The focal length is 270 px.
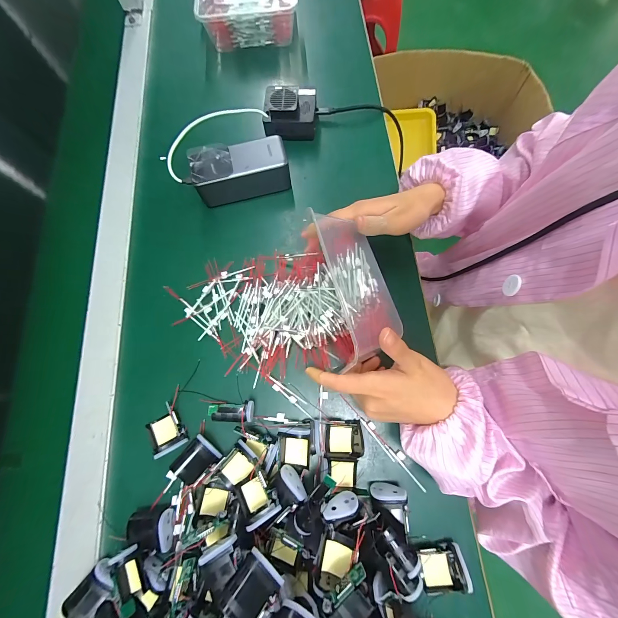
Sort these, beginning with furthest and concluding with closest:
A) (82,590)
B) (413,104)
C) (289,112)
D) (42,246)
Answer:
(413,104), (42,246), (289,112), (82,590)

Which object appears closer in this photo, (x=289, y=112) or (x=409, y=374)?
(x=409, y=374)

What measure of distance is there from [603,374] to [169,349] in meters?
0.411

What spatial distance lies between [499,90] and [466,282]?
112.1 centimetres

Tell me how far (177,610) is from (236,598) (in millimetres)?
73

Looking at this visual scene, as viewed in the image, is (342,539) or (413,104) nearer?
(342,539)

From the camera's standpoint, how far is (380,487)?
288 millimetres

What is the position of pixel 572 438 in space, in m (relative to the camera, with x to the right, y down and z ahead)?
(0.186, 0.092, 0.192)

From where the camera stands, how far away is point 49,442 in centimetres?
75.2

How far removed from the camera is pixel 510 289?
247 mm

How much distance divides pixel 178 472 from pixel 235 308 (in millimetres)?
191

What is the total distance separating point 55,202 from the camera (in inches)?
32.80

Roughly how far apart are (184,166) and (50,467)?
88.7 centimetres

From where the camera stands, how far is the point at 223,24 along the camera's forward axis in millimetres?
449

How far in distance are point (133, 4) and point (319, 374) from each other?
754 millimetres

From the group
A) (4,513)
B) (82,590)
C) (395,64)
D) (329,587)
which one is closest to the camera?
(329,587)

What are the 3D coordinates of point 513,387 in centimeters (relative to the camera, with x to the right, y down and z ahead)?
(17.5, 6.7, 23.2)

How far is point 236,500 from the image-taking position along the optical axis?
277mm

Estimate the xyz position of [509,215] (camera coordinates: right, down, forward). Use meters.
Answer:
(0.195, -0.091, 0.264)

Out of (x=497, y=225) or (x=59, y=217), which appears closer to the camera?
(x=497, y=225)

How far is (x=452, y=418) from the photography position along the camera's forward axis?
0.249 metres

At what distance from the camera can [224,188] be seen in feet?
1.217

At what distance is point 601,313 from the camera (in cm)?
18.9
